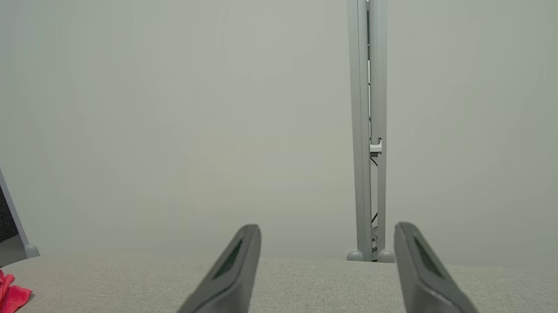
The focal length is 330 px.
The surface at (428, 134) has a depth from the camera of 0.619 m.
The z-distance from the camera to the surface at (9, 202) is 0.962 m.
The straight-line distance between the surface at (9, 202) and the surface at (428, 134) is 1.089 m.
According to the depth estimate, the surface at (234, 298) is 0.080 m from the camera.
